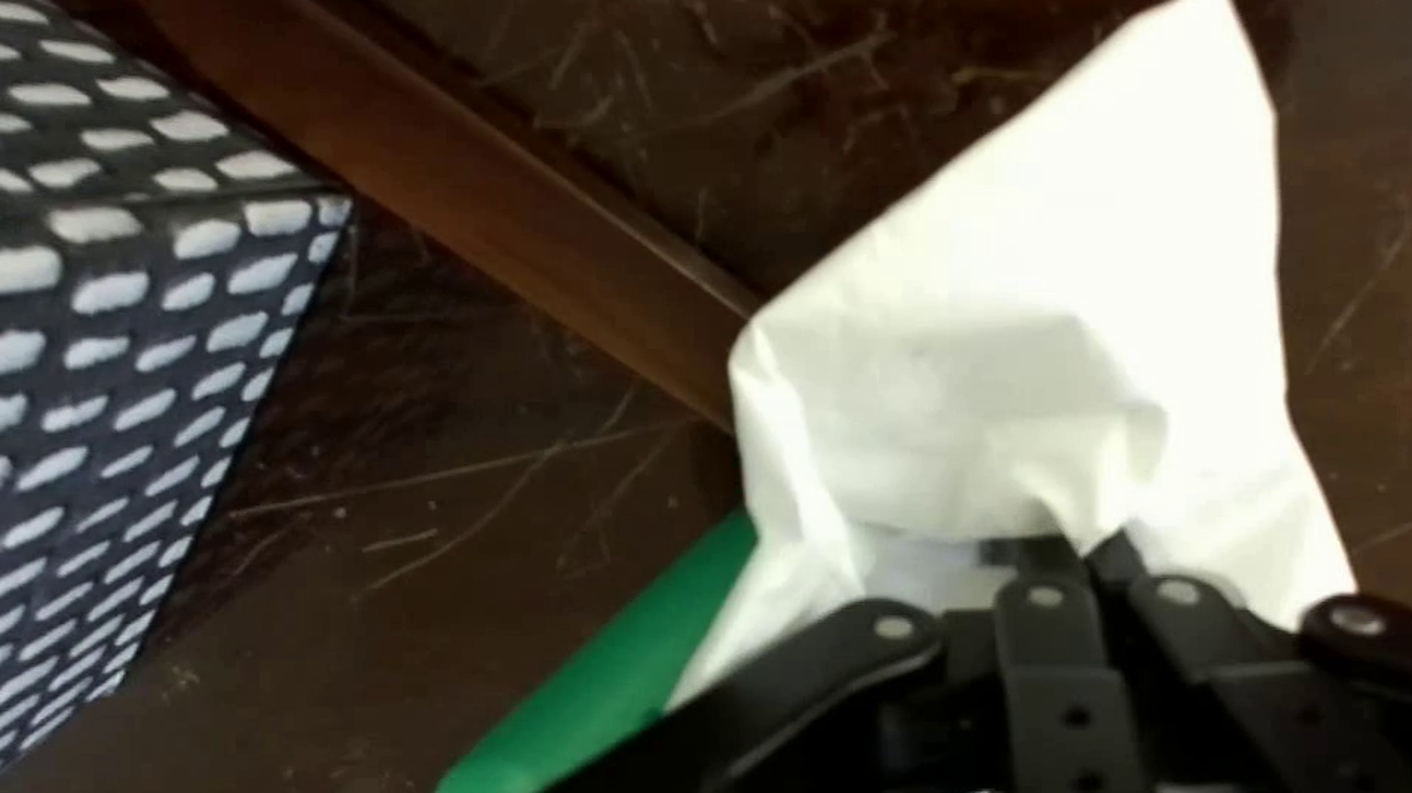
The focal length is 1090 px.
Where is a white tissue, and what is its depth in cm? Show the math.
Position in the image: (1007, 375)
Endpoints: (732, 361), (1277, 300)
Size in pixels = sqrt((1277 - 732)**2 + (361 - 300)**2) = 548 px
Physical size ~ 7.3 cm
Depth = focal length * physical size / size in pixels = 1090 * 7.3 / 548 = 14.5 cm
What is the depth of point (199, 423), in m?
0.166
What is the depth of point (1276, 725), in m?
0.096
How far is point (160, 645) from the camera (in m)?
0.201
